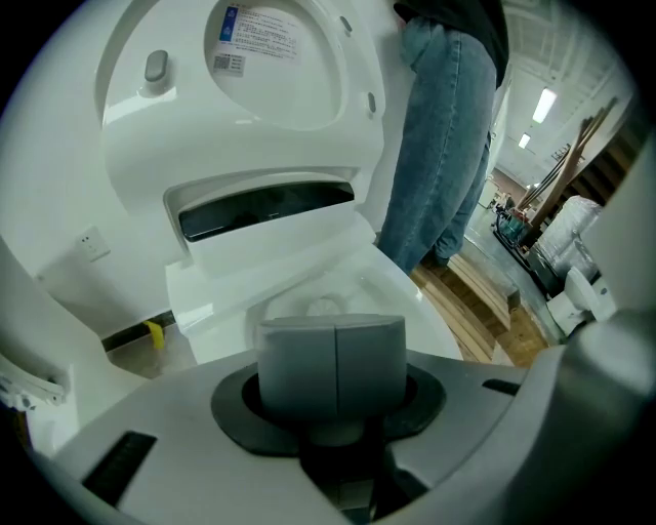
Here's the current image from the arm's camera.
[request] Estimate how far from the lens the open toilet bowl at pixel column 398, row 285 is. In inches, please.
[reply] Close to 11.9 inches.
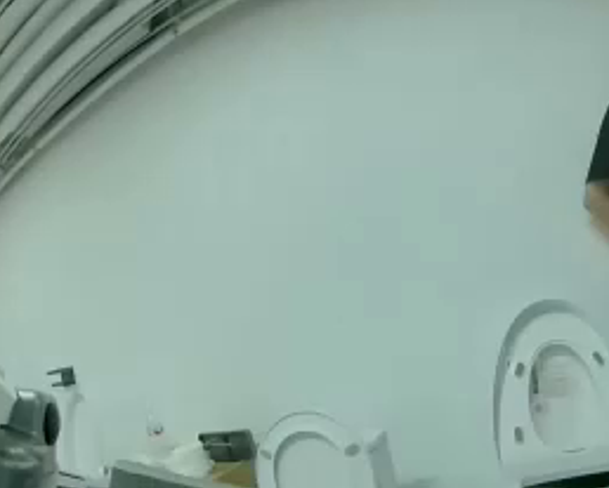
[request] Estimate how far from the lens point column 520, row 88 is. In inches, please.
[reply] Close to 42.0 inches.
